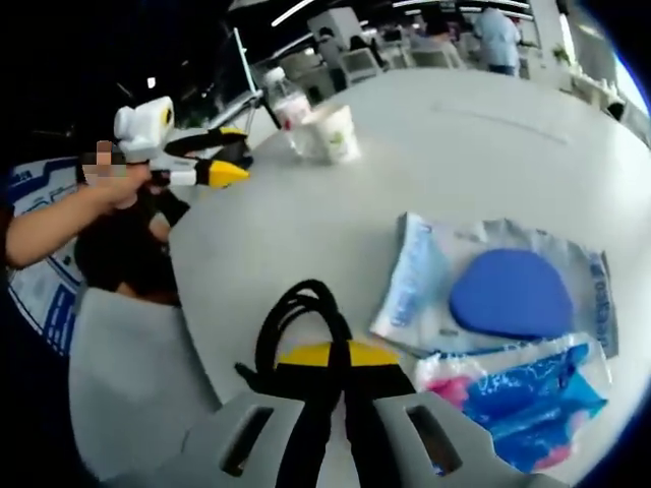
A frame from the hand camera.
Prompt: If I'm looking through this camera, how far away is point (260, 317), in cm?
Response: 19.7 cm, roughly.

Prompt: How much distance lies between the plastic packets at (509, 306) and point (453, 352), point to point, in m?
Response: That's roughly 0.052 m.

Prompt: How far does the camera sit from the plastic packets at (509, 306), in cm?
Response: The depth is 11.1 cm.

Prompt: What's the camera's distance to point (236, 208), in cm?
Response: Roughly 35.9 cm from the viewpoint.

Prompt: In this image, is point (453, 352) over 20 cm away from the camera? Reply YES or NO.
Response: NO

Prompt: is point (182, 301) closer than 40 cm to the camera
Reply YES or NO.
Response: YES

